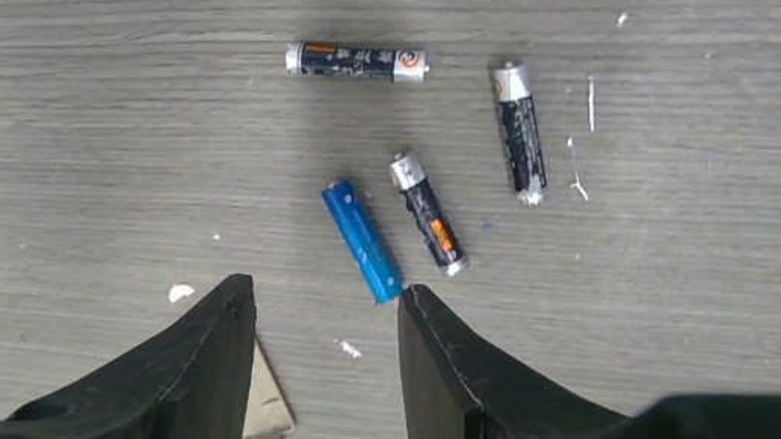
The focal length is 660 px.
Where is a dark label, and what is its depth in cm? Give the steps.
Location: (327, 59)
Edges: (301, 58), (393, 64)
Size in the image = √((393 - 301)² + (64 - 58)²) = 92 px
Physical size ≈ 2.8 cm
Distance from the camera = focal length × physical size / size in the image = 660 × 2.8 / 92 = 20.1 cm
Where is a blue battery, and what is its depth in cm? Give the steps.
Location: (349, 214)
Edges: (332, 182), (392, 297)
Size in the image = √((392 - 332)² + (297 - 182)²) = 130 px
Physical size ≈ 4.3 cm
Distance from the camera = focal length × physical size / size in the image = 660 × 4.3 / 130 = 21.8 cm
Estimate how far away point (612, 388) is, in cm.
22.1
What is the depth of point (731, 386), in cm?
21.4
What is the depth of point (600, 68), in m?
0.193
